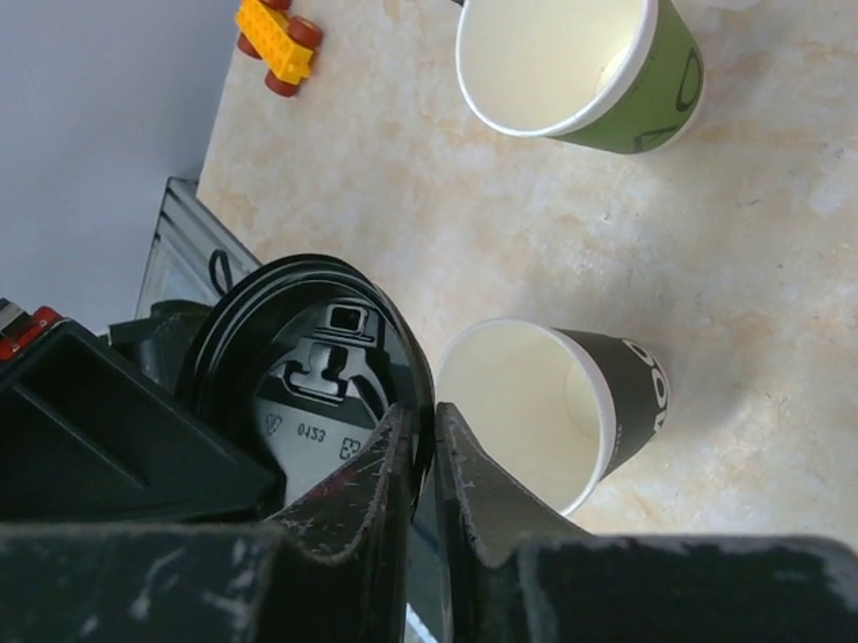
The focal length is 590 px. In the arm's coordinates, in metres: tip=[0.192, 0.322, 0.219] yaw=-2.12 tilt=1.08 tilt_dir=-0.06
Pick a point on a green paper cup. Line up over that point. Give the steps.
Green paper cup: pixel (578, 71)
Where the gripper would land: (608, 388)
Gap right in the picture ≈ -0.045 m
Gap up in the picture ≈ 0.161 m
Picture right, in the arm's axes = (cos(yaw), sin(yaw)) = (cos(-2.12), sin(-2.12)) = (-0.522, -0.853)
Picture up, in the arm's axes = (-sin(yaw), cos(yaw)) = (0.853, -0.522)
Move = gap right × picture right + gap up × picture up = -0.045 × (-0.522, -0.853) + 0.161 × (0.853, -0.522) = (0.161, -0.046) m
Goal = tip + move = (0.192, 0.322) + (0.161, -0.046) = (0.353, 0.276) m
Distance to move = √(0.161² + (-0.046)²) = 0.167 m
Already lined up (within 0.02 m)? 0.167 ≥ 0.02, so no
